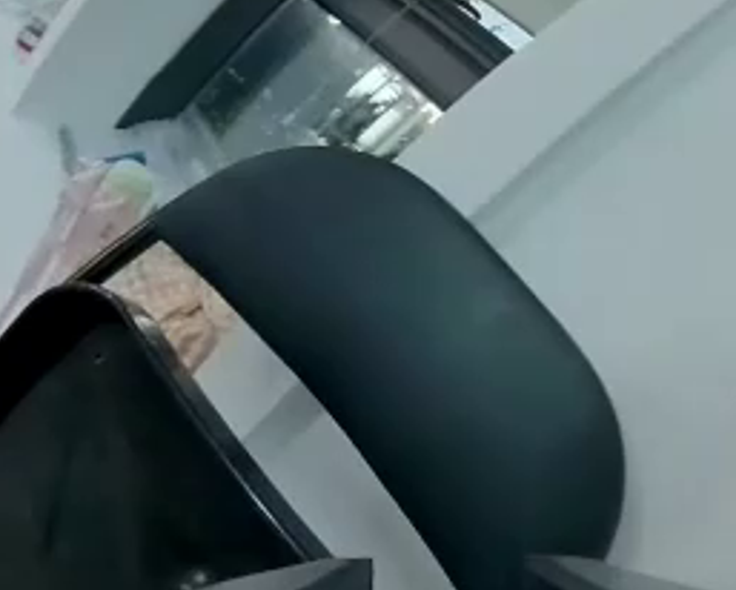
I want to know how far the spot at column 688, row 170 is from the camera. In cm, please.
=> 32.1
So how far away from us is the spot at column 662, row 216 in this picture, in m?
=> 0.327
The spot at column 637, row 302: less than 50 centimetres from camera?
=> yes
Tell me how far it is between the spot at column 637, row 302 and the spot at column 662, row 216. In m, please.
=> 0.083
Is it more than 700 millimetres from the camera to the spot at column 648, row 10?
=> no
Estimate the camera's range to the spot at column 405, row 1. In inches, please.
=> 29.3
